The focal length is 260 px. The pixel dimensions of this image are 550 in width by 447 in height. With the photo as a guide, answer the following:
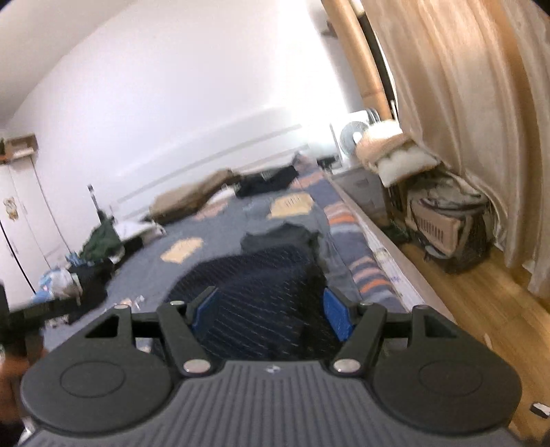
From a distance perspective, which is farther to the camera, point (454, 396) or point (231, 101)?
point (231, 101)

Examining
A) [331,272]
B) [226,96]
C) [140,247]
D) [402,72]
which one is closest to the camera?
[331,272]

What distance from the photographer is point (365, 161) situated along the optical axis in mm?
1255

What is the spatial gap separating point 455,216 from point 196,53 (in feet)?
6.499

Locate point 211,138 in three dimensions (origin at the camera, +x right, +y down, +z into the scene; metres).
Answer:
(-0.452, -0.686, 1.782)

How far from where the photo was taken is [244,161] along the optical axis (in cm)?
181.3

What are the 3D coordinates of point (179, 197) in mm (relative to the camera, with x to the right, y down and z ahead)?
(-621, -224, 1617)

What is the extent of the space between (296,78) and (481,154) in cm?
134.6

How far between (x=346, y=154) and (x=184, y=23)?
1663 millimetres

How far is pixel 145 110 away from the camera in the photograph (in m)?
1.732

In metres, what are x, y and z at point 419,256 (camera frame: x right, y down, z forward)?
(0.739, 0.128, 1.139)

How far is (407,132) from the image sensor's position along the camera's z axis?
1.086 metres

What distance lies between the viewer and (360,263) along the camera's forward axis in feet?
1.784

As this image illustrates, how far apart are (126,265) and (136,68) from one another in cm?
162.7

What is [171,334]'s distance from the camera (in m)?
0.069

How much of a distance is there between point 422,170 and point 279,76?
1.190 meters

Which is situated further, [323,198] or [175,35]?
[175,35]

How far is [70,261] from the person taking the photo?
1.068m

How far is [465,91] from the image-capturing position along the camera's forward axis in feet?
2.132

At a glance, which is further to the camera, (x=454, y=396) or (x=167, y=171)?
(x=167, y=171)

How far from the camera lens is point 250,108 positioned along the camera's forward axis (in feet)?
5.564

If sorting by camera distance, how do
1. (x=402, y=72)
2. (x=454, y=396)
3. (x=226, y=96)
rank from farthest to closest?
(x=226, y=96)
(x=402, y=72)
(x=454, y=396)

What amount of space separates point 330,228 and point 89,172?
2.333m
